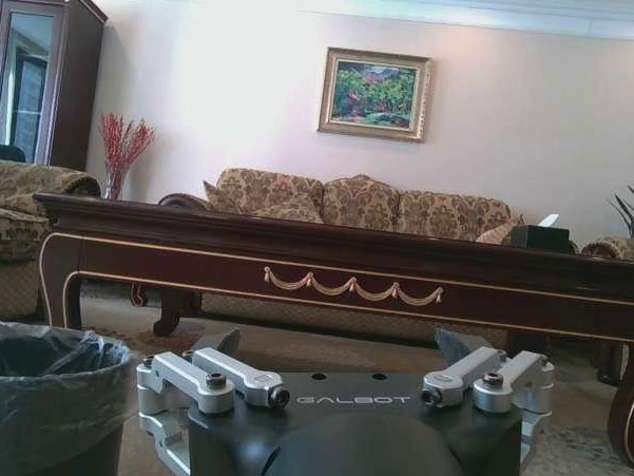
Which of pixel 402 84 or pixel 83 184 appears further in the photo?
pixel 402 84

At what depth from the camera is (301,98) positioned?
3196 mm

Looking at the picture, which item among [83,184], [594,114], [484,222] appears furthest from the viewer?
[594,114]

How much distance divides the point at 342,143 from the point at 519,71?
144.7 cm

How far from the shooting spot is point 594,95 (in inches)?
121.21

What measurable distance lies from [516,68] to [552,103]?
0.382m

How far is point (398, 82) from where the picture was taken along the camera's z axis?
10.325 ft

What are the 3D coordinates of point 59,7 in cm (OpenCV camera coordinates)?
(-178.6, -159.9, 287.0)

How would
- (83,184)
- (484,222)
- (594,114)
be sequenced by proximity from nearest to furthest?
(83,184)
(484,222)
(594,114)

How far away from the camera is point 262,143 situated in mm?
3203

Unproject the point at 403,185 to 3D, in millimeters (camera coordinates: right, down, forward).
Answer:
(654, -400, 3133)

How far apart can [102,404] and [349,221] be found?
2.334 meters

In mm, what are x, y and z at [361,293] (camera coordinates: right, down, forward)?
(112, 142, 1051)

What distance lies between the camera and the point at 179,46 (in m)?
3.259

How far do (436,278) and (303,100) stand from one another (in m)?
2.480

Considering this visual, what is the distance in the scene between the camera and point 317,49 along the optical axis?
3.203m

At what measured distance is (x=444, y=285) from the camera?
1.039m

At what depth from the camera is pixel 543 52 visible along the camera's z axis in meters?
3.115

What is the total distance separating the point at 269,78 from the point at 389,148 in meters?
1.077

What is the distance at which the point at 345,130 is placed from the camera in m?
3.161

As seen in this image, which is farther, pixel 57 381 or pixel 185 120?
pixel 185 120

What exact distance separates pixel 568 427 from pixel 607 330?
39.5cm

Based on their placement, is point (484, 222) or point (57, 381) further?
point (484, 222)
